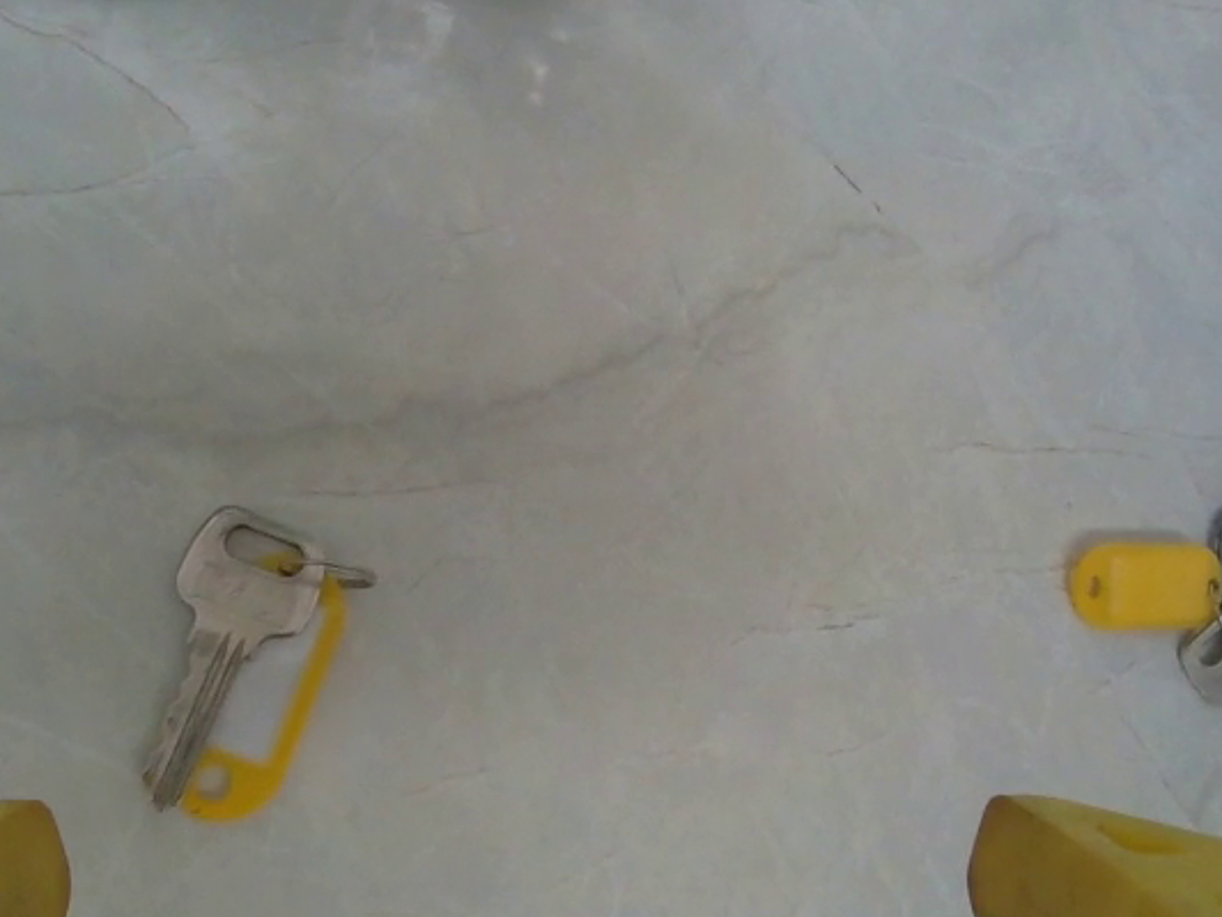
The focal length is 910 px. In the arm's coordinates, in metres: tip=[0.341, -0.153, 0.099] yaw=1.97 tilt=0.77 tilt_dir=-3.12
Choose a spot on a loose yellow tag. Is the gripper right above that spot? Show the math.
Loose yellow tag: pixel (1145, 578)
Spot straight below the gripper: (367, 799)
Offset right in the picture ≈ 0.189 m
Offset up in the picture ≈ 0.049 m
Picture right, in the arm's axes = (cos(yaw), sin(yaw)) = (cos(1.97), sin(1.97)) = (-0.389, 0.921)
Picture up, in the arm's axes = (-sin(yaw), cos(yaw)) = (-0.921, -0.389)
Move = offset right × picture right + offset up × picture up = 0.189 × (-0.389, 0.921) + 0.049 × (-0.921, -0.389) = (-0.119, 0.155) m
New position = tip + move = (0.341, -0.153) + (-0.119, 0.155) = (0.222, 0.002) m
Length of the move = √((-0.119)² + 0.155²) = 0.195 m
Lined up (within 0.02 m)? 0.195 ≥ 0.02, so no
